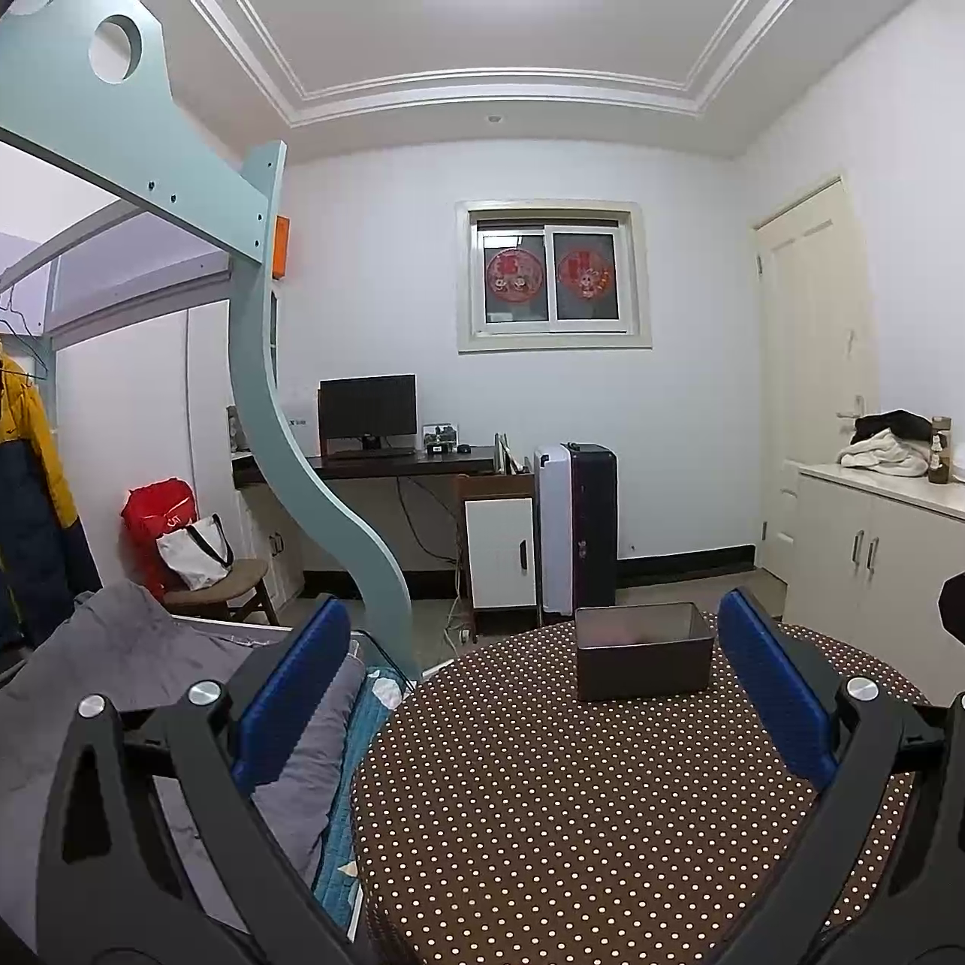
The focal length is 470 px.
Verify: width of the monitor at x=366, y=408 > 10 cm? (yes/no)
yes
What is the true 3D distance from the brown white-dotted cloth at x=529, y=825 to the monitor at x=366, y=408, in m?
Estimated: 2.164 m.
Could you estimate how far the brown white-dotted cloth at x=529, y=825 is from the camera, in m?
I'd estimate 0.266 m.
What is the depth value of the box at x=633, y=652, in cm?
The depth is 42.0 cm.
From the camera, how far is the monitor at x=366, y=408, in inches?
About 86.2 in.
